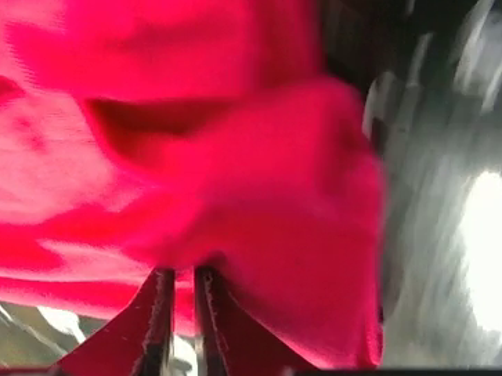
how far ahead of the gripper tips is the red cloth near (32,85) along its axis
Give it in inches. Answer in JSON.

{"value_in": 0.6}

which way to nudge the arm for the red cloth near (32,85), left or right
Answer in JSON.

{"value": "left"}

